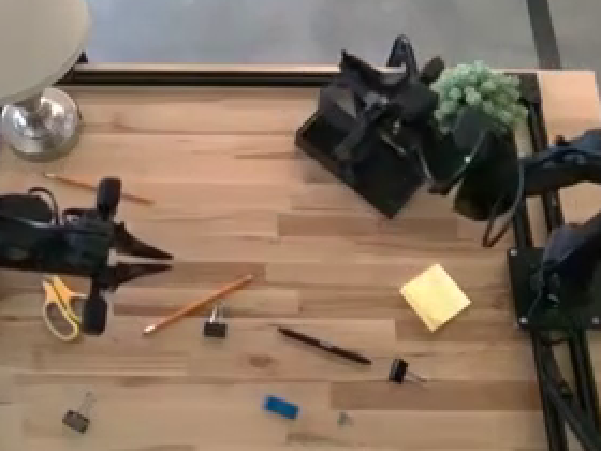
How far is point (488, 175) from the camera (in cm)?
87.4
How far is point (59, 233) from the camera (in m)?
0.811
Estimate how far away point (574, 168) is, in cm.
74.3
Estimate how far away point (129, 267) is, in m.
0.831
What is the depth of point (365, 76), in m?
0.918
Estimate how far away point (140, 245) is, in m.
0.846
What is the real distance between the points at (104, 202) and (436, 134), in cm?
43.5
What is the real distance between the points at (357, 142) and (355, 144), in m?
0.004
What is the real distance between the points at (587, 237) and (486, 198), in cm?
12.8
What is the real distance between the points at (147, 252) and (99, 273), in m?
0.063
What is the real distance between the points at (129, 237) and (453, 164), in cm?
41.1
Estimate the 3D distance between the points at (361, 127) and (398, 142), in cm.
6.4
